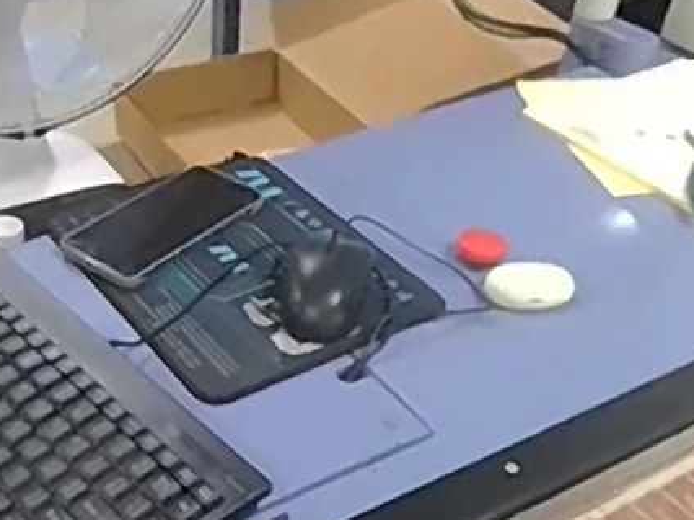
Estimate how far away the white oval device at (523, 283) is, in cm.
75.6
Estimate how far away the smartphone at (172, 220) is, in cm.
76.4
